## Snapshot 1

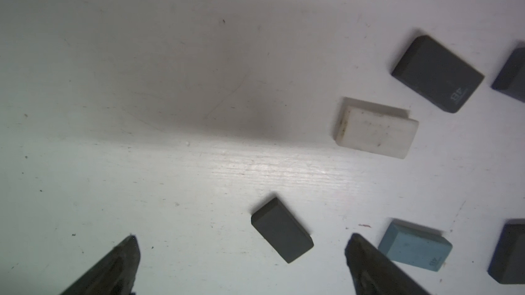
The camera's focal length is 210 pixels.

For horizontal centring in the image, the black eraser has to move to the left.
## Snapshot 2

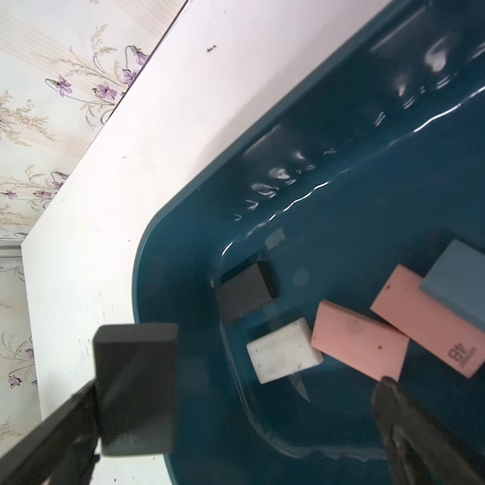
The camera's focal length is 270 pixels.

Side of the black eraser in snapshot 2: left.
